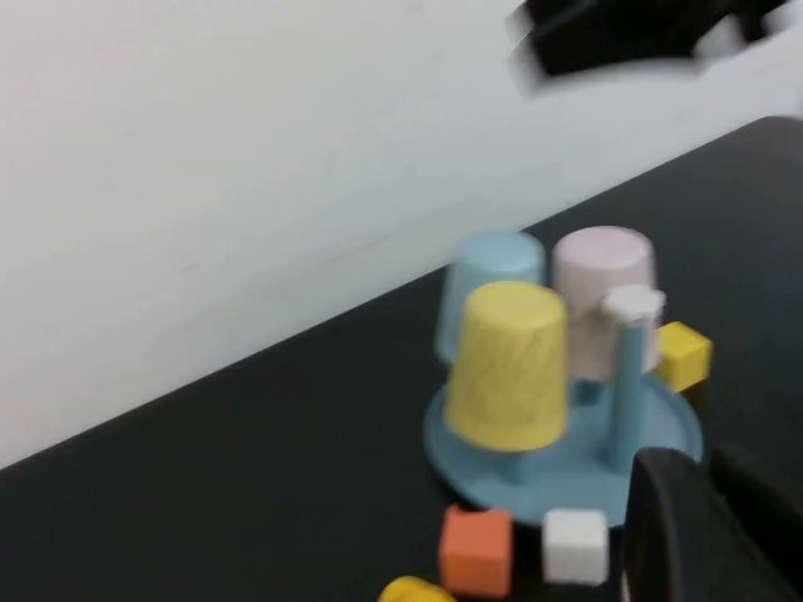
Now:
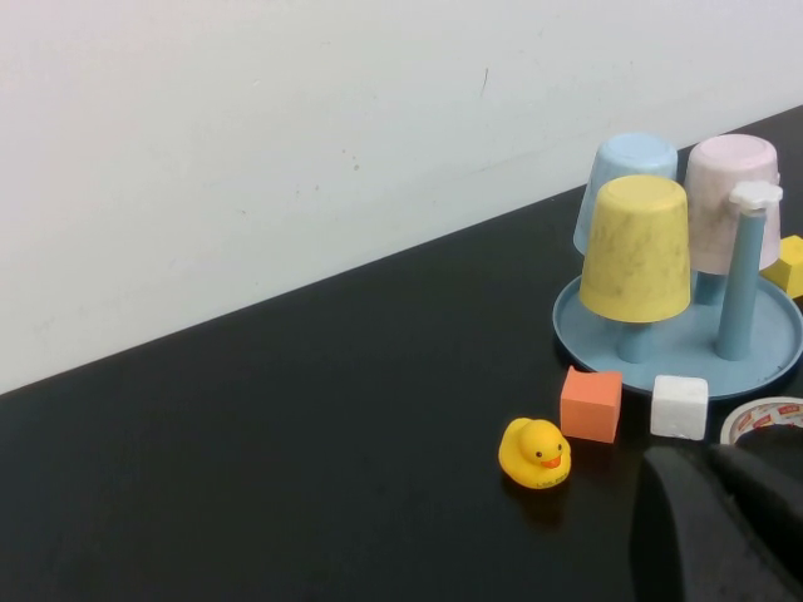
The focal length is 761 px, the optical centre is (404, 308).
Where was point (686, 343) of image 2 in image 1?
[574, 454]
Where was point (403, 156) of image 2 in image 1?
[248, 258]
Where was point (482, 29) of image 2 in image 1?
[326, 117]
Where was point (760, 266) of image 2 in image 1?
[643, 371]
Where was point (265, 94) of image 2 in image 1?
[68, 205]
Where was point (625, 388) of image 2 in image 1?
[514, 522]
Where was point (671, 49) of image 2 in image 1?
[528, 126]
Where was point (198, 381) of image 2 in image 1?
out of view
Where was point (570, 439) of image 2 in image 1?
[459, 597]
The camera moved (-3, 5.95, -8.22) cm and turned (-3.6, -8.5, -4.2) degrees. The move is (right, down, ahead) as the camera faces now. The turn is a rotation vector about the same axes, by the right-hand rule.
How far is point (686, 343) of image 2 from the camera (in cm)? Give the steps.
Same point in image 1: (574, 454)
Lens distortion: small
With the camera's turn undone = (574, 454) rotated by (3.6, 8.5, 4.2) degrees = (685, 427)
Shift in y = 427 - 343 = 84 px
Pixels from centre = 427 - 308 = 119 px
Depth = (focal length * move down - pixels from centre * move ahead) / shift = (761 * 5.95 - 119 * (-8.22)) / 84 = (4527.95 - (-978.18)) / 84 = 5506.13 / 84 = 65.5 cm
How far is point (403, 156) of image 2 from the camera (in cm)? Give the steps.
Same point in image 1: (248, 258)
Lens distortion: small
With the camera's turn undone = (248, 258) rotated by (3.6, 8.5, 4.2) degrees = (368, 204)
Shift in y = 204 - 156 = 48 px
Pixels from centre = 204 - 308 = -104 px
Depth = (focal length * move down - pixels from centre * move ahead) / shift = (761 * 5.95 - (-104) * (-8.22)) / 48 = (4527.95 - 854.88) / 48 = 3673.07 / 48 = 76.5 cm
